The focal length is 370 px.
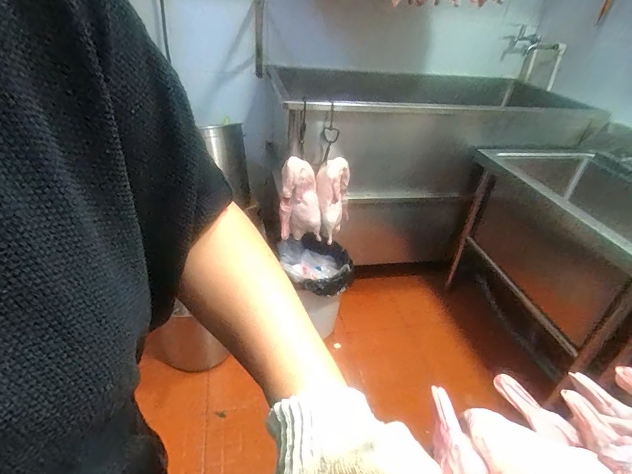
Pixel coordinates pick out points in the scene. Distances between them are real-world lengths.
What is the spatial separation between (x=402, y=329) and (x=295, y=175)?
2.958ft

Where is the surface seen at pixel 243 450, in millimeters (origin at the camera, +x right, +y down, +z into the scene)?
(-242, 717, 1255)

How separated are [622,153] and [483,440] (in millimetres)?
1485

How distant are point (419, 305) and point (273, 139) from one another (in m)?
1.130

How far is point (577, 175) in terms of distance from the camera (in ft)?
5.173

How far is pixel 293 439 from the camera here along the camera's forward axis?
21.1cm

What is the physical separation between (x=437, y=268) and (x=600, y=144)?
818 mm

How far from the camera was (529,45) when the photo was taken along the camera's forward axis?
1736mm

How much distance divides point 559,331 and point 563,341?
0.034 m

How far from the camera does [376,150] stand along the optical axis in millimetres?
1642

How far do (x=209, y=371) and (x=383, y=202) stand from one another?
1.003m

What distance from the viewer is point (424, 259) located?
6.055ft

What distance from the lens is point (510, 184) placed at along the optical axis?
1.414 m

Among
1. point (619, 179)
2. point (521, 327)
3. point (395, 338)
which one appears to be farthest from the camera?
point (395, 338)

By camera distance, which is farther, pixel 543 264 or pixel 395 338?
pixel 395 338

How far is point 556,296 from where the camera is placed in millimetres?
1435

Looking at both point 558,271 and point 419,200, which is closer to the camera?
point 558,271

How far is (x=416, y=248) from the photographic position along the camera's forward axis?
180.9 cm

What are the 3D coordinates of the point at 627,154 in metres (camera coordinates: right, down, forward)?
(1.172, -0.308, 1.403)

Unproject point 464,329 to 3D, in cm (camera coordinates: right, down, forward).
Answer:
(66.2, 41.3, 166.6)

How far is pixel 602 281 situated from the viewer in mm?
1273

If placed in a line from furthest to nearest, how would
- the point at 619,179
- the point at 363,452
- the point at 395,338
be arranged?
the point at 395,338
the point at 619,179
the point at 363,452
